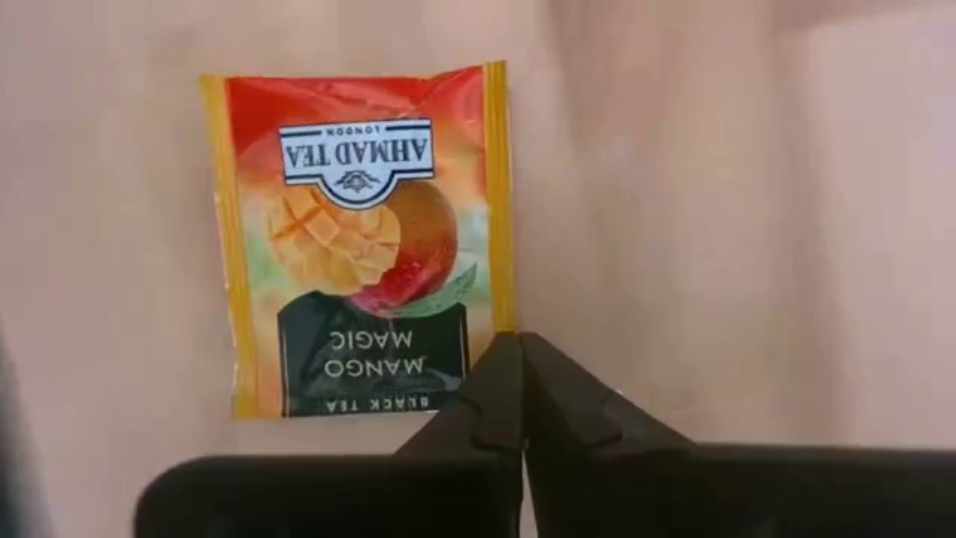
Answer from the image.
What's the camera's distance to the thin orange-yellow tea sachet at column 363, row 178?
3.9 inches
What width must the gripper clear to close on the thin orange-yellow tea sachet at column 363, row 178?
2.4 inches
